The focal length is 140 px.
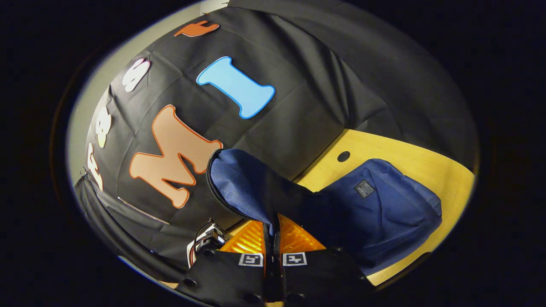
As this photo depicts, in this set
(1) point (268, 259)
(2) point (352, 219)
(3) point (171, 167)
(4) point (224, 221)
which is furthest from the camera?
(4) point (224, 221)

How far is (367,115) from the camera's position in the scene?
0.517 metres

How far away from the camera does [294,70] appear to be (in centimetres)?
42.2

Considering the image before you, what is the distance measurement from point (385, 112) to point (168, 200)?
107.9 centimetres

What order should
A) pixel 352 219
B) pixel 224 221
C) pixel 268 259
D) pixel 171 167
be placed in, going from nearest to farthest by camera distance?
1. pixel 268 259
2. pixel 352 219
3. pixel 171 167
4. pixel 224 221

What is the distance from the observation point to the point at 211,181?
0.400 ft

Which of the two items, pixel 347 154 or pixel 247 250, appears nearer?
pixel 247 250

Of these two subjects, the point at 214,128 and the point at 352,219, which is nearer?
the point at 352,219

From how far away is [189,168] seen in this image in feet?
1.363

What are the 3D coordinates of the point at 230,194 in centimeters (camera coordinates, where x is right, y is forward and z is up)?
(-3.9, 11.4, -3.8)

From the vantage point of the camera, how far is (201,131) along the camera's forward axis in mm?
407

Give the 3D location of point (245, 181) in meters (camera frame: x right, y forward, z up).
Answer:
(-0.026, 0.122, -0.025)

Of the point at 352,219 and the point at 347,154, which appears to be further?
the point at 347,154

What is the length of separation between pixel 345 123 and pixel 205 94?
0.598 meters

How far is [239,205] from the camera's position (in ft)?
0.359

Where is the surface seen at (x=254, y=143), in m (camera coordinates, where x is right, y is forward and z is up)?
(-0.063, 0.462, 0.051)

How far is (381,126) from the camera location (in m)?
0.476

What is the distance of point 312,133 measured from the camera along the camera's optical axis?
0.510 meters

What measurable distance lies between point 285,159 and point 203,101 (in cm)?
38.2

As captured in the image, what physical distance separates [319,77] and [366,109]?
0.936 feet

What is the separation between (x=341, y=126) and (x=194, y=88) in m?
0.632

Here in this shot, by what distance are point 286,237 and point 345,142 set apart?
551mm

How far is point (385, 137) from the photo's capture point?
36.9 cm
